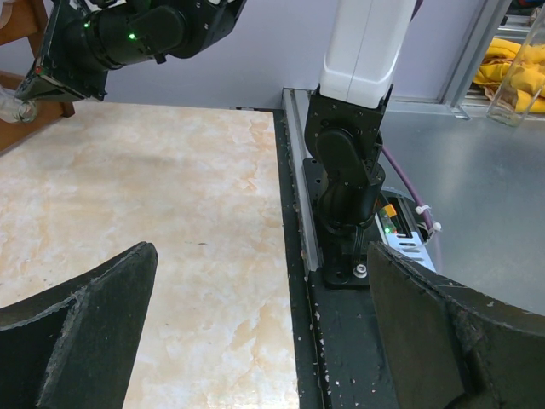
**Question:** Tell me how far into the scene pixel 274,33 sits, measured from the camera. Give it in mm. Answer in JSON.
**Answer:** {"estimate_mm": 596}

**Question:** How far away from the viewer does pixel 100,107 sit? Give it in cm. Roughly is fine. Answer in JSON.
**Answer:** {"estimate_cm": 55}

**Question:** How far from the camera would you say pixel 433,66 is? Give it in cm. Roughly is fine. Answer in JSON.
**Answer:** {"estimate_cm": 63}

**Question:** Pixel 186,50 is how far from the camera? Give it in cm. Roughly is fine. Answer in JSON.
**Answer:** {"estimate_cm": 33}

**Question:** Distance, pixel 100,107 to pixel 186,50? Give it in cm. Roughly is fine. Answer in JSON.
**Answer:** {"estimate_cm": 29}

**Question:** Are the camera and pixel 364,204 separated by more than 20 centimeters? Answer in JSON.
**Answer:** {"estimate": true}

